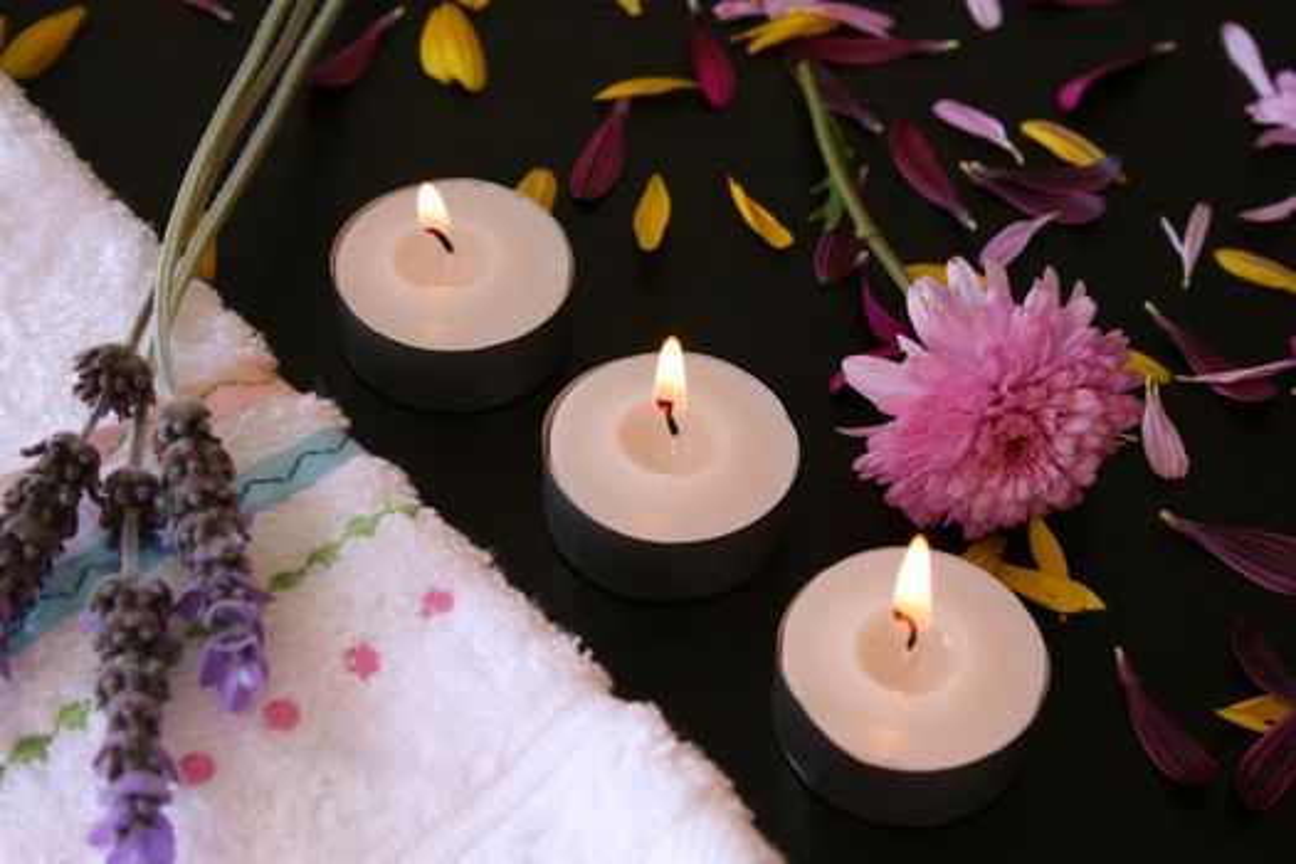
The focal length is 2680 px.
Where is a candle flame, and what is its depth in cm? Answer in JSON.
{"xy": [914, 583], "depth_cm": 36.7}
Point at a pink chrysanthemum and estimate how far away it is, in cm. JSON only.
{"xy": [993, 403], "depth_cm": 38.6}
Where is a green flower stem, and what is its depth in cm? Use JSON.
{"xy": [845, 178], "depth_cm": 44.3}
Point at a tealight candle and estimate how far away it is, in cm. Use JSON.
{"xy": [907, 685], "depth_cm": 37.1}
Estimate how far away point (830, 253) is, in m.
0.438
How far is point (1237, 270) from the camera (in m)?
0.444
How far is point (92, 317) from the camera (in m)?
0.411
